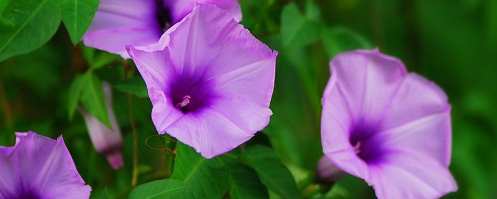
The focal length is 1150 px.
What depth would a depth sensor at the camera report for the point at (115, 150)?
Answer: 59.0 cm.
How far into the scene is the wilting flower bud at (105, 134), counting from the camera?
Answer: 58.4 cm.
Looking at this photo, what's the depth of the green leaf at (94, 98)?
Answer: 56.2 cm.
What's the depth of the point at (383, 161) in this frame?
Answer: 57.5 cm.
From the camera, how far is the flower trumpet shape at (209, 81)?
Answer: 52.8 cm.
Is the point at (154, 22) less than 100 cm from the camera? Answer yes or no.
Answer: Yes.
